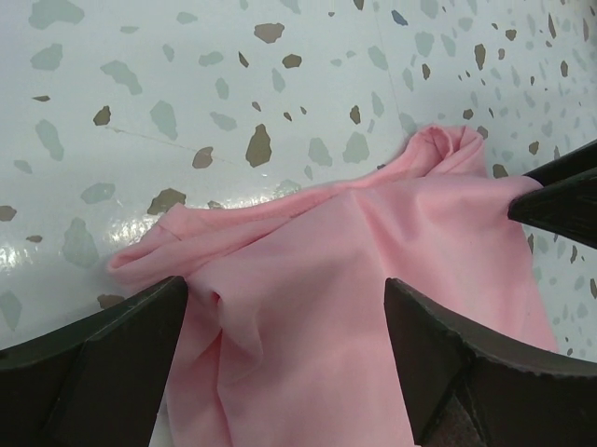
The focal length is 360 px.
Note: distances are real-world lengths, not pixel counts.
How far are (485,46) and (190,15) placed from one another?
0.254 metres

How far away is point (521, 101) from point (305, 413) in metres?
0.329

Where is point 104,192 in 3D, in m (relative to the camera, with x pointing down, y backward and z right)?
(-0.015, -0.163, -0.090)

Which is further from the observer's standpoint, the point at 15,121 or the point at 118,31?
the point at 118,31

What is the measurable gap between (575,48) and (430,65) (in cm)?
23.9

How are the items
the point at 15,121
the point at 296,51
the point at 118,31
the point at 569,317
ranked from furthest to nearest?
1. the point at 569,317
2. the point at 296,51
3. the point at 118,31
4. the point at 15,121

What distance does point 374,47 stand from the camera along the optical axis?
9.85 inches

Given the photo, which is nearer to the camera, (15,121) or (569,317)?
(15,121)

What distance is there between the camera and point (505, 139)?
0.314 m

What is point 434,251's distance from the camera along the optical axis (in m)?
0.206

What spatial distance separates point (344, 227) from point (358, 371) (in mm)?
75

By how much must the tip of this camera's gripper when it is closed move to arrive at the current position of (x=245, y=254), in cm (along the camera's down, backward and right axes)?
(-1.2, -1.3, -1.8)

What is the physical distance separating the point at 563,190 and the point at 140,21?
9.53 inches

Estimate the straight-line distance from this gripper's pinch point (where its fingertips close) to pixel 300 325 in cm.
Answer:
3.2

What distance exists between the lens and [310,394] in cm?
17.0

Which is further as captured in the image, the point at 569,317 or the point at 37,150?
the point at 569,317

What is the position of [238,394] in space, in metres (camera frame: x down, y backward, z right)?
(0.072, -0.155, -0.028)

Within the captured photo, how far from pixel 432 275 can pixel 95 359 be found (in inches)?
6.76

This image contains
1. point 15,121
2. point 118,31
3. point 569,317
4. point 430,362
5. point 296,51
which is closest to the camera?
point 430,362

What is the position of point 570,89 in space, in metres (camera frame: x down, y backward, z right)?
(-0.144, -0.378, 0.279)

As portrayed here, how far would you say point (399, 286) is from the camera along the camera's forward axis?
132 mm

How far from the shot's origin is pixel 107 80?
0.550 ft

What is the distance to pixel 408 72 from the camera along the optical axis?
0.864 feet

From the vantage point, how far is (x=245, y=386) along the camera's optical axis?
0.156 meters

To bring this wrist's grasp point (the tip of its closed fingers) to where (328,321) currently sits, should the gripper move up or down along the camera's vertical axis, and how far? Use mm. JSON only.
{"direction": "down", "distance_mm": 23}

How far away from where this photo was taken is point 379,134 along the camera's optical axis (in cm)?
24.4

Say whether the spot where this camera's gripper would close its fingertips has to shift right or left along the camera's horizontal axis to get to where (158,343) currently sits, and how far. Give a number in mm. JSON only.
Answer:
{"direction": "left", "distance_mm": 40}
